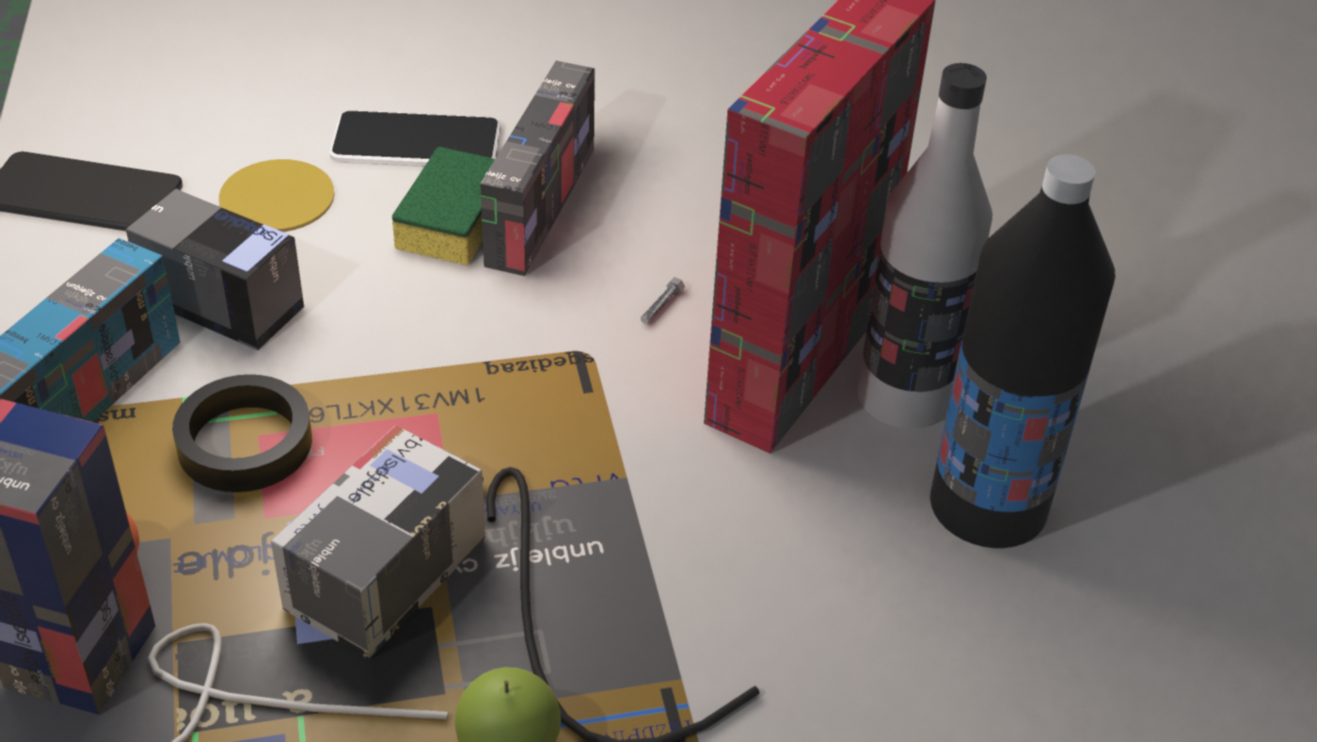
Judging from the image, how far is the box at [65, 562] from the bolt at [663, 298]? Use meters. Round it.
=> 0.6
Please tell me whether the box at [65, 562] or the bolt at [663, 298] is farther from the camera.
=> bolt
To pick up the roll of tape, how wide is it across? Use meters. Round it.
=> 0.1
How far away does the roll of tape sit from the point where this was shot? Use meters. Round it.
=> 1.3
